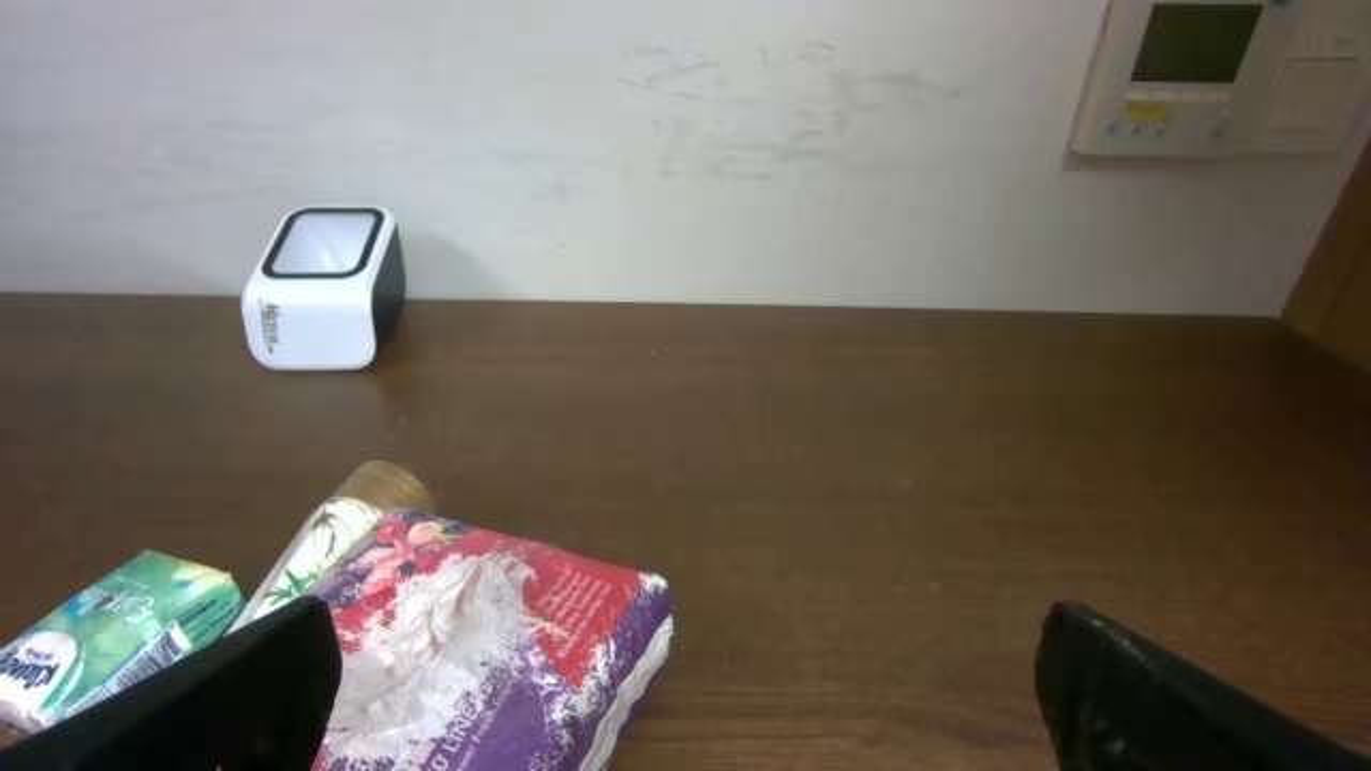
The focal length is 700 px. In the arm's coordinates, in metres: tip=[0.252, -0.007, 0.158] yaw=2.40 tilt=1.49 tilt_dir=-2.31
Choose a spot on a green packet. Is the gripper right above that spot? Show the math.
Green packet: at (155, 611)
Spot straight below the gripper: below the picture
Offset right in the picture ≈ -0.206 m
Offset up in the picture ≈ 0.124 m
Picture right, in the arm's axes = (cos(yaw), sin(yaw)) = (cos(2.40), sin(2.40)) = (-0.737, 0.675)
Picture up, in the arm's axes = (-sin(yaw), cos(yaw)) = (-0.675, -0.737)
Move = offset right · picture right + offset up · picture up = -0.206 · (-0.737, 0.675) + 0.124 · (-0.675, -0.737) = (0.068, -0.230) m
New position = tip + move = (0.252, -0.007) + (0.068, -0.230) = (0.320, -0.237) m
Length of the move = √(0.068² + (-0.230)²) = 0.240 m
Lined up (within 0.02 m)? 0.240 ≥ 0.02, so no
